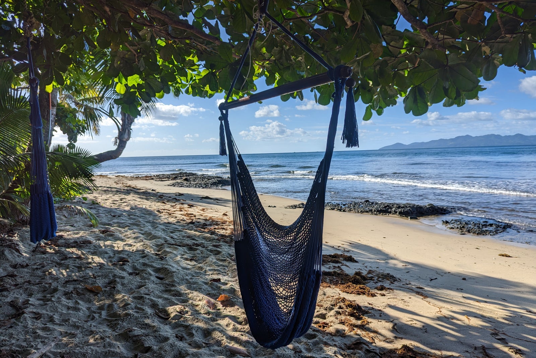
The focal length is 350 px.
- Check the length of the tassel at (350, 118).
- approximately 0.35 m
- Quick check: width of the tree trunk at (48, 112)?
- approximately 0.18 m
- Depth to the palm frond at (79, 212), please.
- approximately 4.04 m
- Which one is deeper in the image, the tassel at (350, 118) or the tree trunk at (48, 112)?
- the tree trunk
